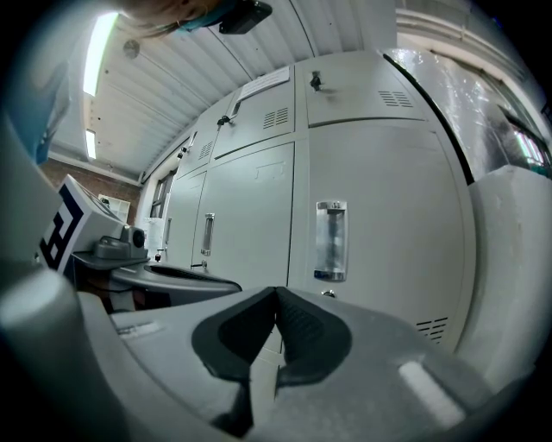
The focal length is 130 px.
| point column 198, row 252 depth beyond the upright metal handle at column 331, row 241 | 14 cm |
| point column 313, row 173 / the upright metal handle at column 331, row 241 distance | 12 cm |
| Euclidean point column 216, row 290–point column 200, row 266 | 28 cm |
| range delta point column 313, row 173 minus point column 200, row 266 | -9 cm |
